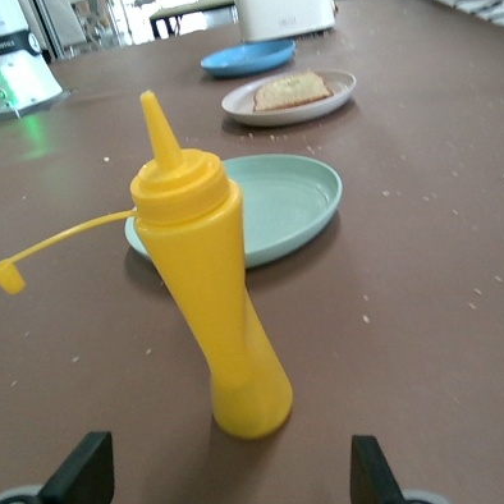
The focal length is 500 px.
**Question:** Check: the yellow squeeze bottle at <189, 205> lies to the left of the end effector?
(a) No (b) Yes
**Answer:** b

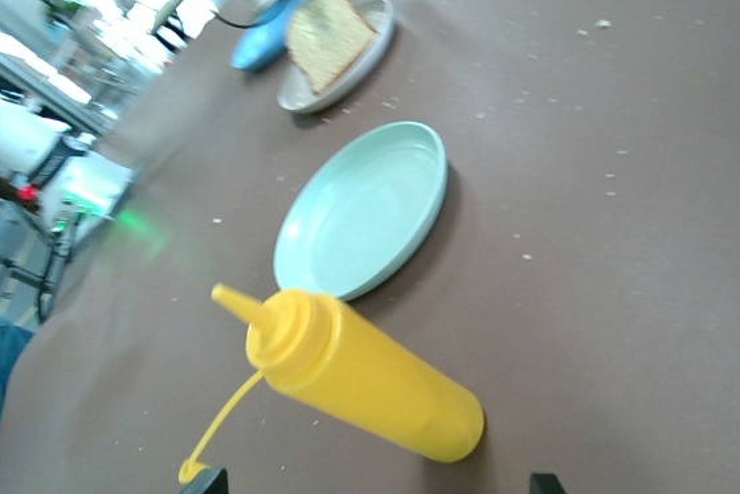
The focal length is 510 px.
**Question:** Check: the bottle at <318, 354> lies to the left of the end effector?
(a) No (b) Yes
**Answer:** b

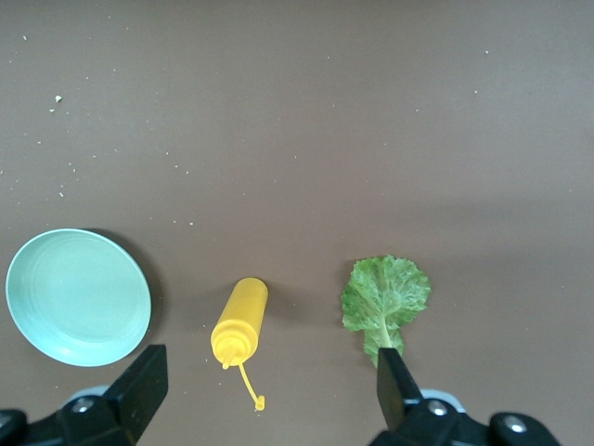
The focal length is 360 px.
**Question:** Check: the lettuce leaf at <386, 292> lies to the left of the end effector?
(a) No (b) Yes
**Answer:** a

